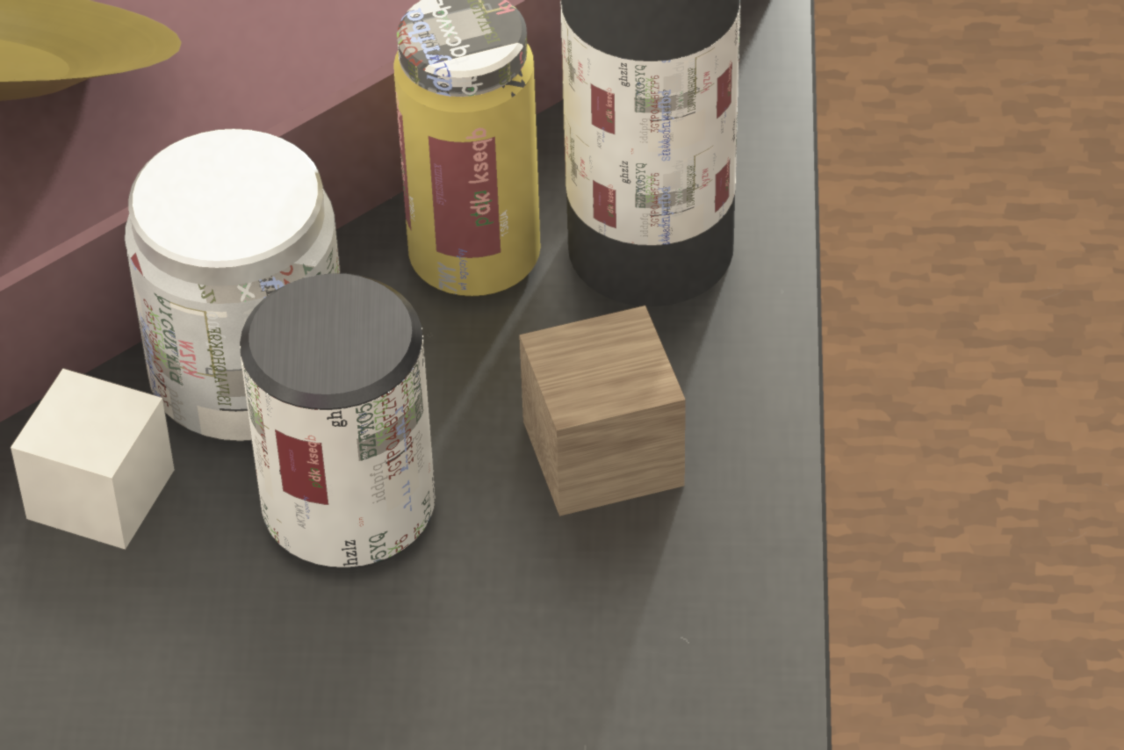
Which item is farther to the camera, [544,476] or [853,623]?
[853,623]

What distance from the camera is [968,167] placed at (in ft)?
9.385

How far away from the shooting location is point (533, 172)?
4.822 ft

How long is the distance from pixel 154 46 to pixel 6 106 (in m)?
0.087

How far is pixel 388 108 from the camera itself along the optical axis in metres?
1.509

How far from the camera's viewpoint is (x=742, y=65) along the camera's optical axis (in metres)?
1.604

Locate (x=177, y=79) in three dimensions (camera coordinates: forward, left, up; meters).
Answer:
(1.602, 0.185, 0.142)

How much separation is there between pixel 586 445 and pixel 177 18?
37.2 centimetres

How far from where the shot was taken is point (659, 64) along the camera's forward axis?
139.0 centimetres

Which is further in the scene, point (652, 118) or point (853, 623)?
point (853, 623)

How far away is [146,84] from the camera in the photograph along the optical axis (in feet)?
5.248

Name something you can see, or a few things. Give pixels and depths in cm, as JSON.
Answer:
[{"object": "block", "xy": [93, 458], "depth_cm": 138.5}]

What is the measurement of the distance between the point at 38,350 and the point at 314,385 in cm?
18.1

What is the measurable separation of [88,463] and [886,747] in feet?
3.889

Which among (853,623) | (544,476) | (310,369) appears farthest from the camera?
(853,623)

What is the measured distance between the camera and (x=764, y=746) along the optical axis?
1339 millimetres

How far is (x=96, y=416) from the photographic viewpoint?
1.401 meters

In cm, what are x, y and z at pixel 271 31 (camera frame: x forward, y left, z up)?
(162.3, 14.1, 16.8)
